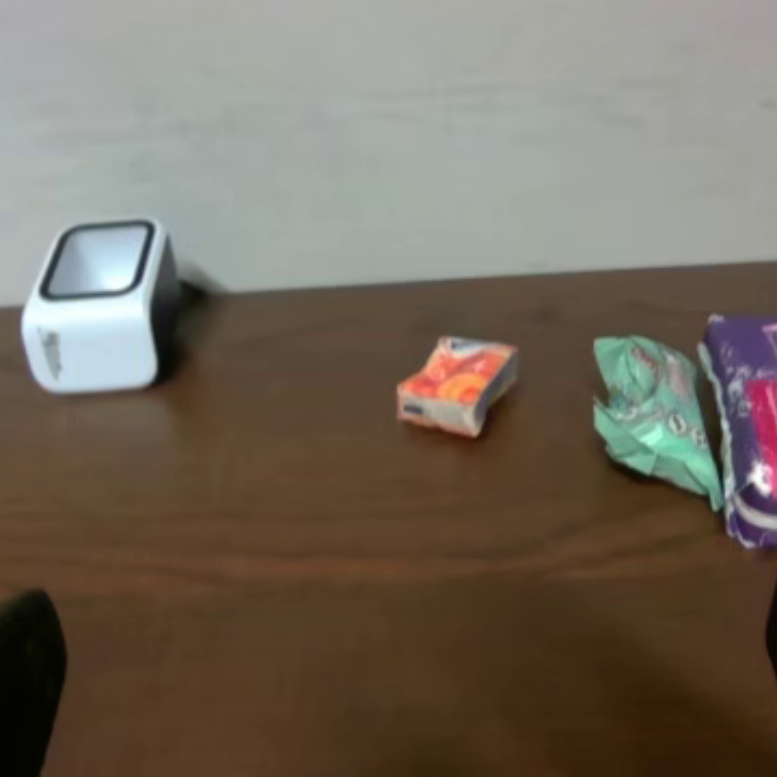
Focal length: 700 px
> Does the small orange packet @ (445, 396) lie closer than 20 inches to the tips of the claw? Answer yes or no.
yes
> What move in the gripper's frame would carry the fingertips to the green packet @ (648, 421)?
4.9 inches right / 3.6 inches down / 9.6 inches forward
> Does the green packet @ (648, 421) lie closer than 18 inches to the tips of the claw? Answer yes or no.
yes
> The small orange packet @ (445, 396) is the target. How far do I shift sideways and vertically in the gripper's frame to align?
1.0 inches right / 3.9 inches down
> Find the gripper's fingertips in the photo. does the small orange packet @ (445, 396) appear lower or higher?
higher
